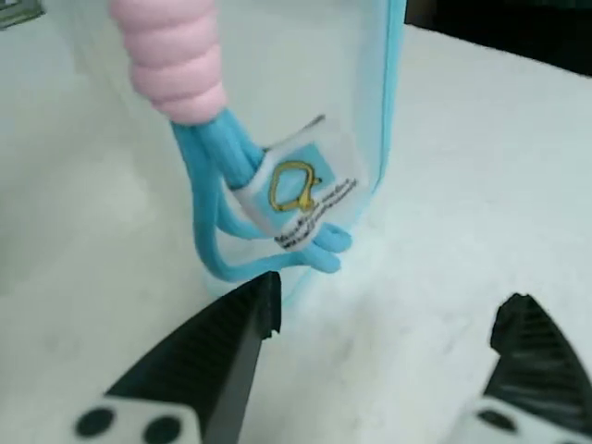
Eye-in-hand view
[request] Check whether the distance from the camera to the point at column 90, row 314 is below 0.1 m.
[reply] Nope
[request] Of the two, the point at column 465, row 220 and the point at column 403, row 302, which one is farther back?
[reply] point at column 465, row 220
[request] Please report the distance between the lens and the point at column 91, row 363. (in metres) Number only.
[reply] 0.207
[request] 0.1 m — is the point at column 435, row 245 closer than that to the camera?
[reply] Nope
[request] What's the z-distance of the point at column 129, row 385 from the camera (metres)? Number only.
[reply] 0.084
